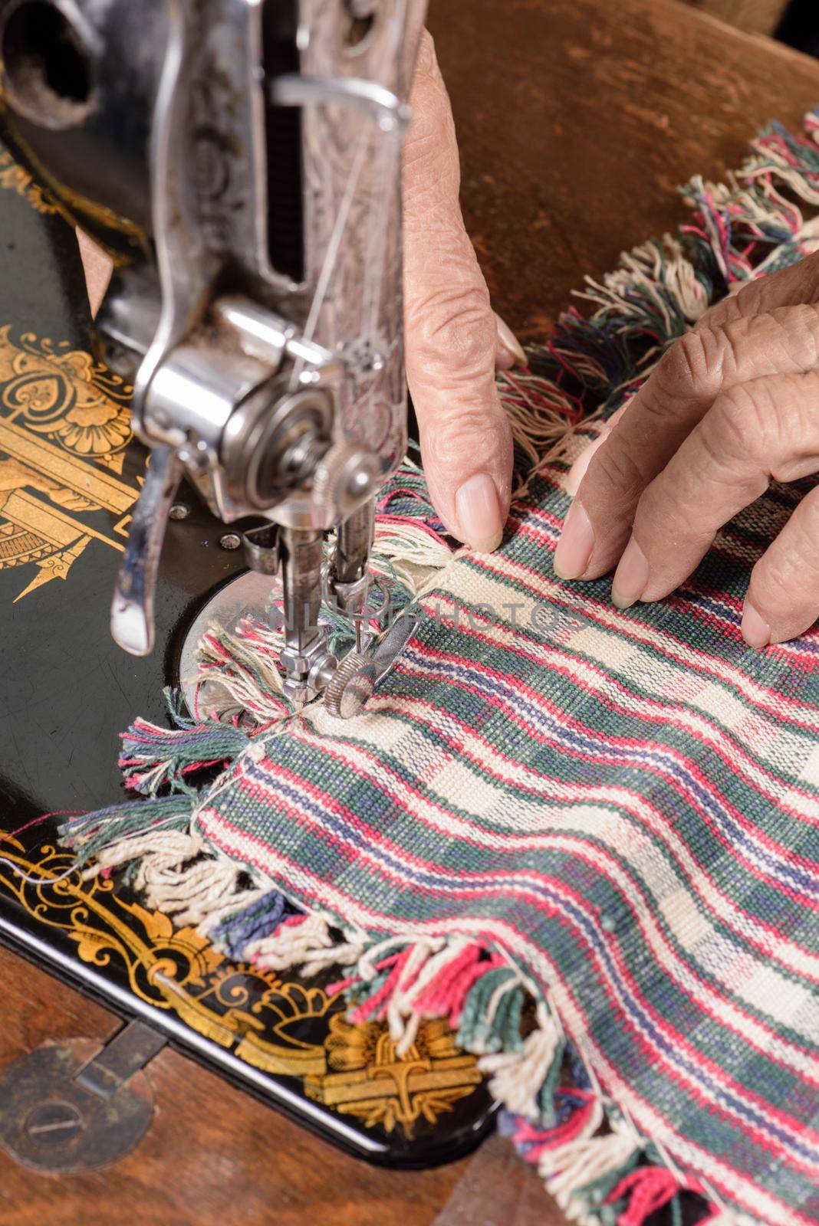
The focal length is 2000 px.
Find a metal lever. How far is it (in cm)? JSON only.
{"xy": [145, 555], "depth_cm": 36.4}
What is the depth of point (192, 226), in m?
0.35
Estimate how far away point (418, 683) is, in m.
0.44
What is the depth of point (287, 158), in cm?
35.0
